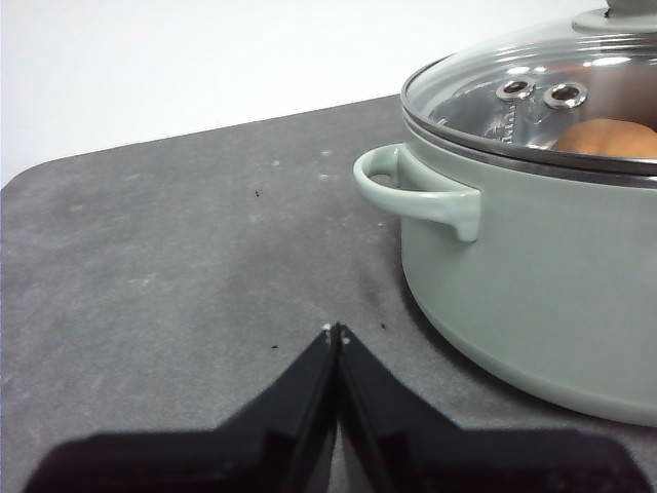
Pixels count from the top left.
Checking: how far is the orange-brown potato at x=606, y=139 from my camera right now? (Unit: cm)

About 25.6 cm

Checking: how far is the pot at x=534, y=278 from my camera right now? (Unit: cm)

About 19.4 cm

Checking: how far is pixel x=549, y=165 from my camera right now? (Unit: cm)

About 17.1 cm

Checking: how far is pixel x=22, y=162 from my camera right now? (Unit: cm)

About 71.1 cm

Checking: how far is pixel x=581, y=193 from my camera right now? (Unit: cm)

About 16.7 cm

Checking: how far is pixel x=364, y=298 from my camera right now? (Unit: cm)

About 33.6 cm

